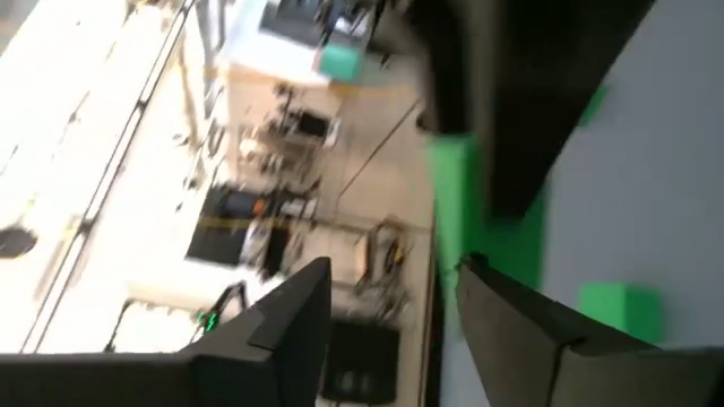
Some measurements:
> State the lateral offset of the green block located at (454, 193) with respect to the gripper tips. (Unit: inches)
right: 0.6 inches
